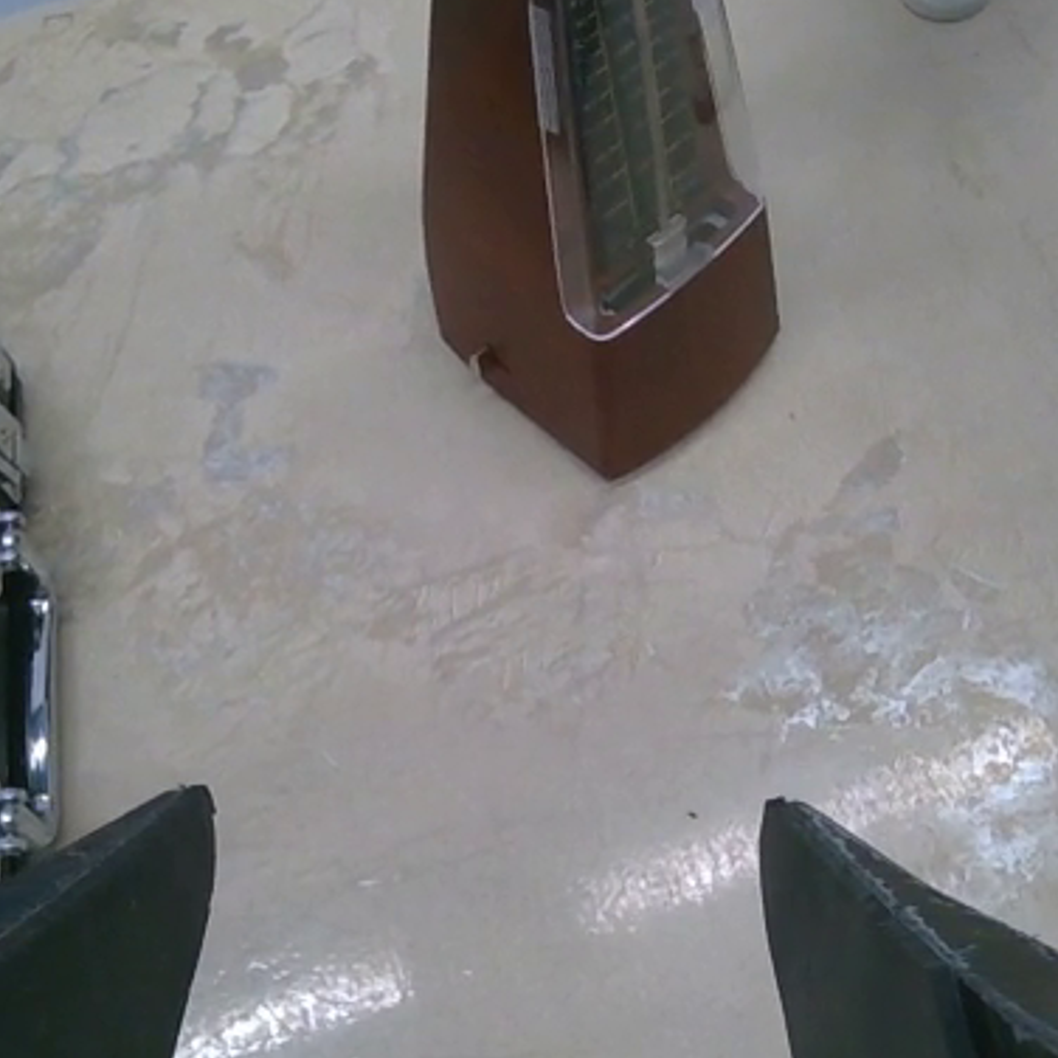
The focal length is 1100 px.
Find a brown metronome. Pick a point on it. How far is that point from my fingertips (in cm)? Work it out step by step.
Where the fingertips would meet: at (486, 821), depth ≈ 14.8 cm
Brown metronome: at (595, 215), depth ≈ 31.6 cm
Ahead = object depth − fingertip depth = 31.6 − 14.8 = 16.8 cm
Right of the fingertips ≈ 2.2 cm
Down from the fingertips ≈ -14.7 cm
Distance = √(ahead² + right² + down²) = √(16.8² + 2.2² + (-14.7)²) = 22.4 cm
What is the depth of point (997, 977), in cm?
8.6
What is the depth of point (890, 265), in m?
0.424
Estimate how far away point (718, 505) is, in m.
0.390
